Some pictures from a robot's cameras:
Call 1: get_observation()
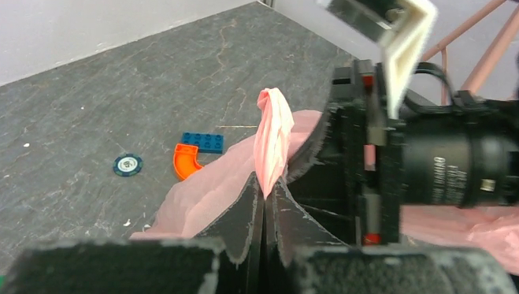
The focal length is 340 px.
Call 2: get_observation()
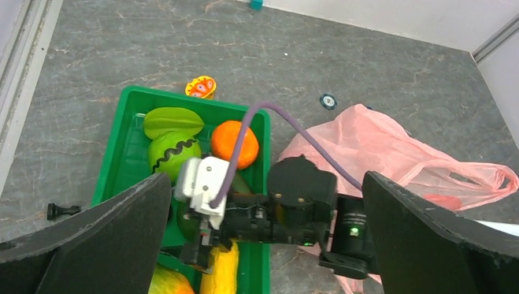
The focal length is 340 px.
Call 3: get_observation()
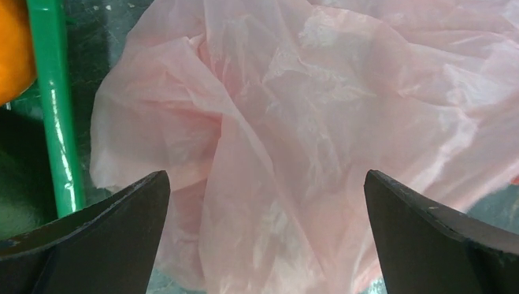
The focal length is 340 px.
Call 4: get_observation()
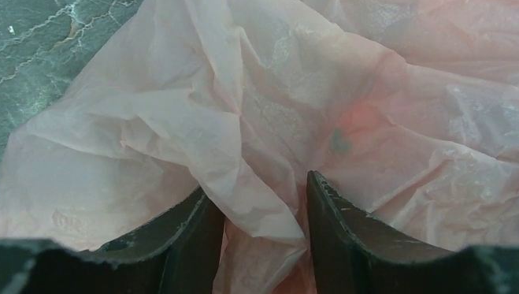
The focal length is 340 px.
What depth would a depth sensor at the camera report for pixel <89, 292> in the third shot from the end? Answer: 3.3 inches.
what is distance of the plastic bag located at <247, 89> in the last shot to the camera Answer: 5.0 inches.
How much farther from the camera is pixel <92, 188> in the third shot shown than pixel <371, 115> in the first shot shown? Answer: 3.1 inches.
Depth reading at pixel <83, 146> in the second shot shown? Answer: 21.5 inches.
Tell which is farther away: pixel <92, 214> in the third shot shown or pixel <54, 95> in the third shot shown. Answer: Pixel <54, 95> in the third shot shown.
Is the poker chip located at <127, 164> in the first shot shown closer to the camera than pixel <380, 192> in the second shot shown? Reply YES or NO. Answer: NO.
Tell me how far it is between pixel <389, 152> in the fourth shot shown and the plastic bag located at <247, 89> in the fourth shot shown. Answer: 2.3 inches.
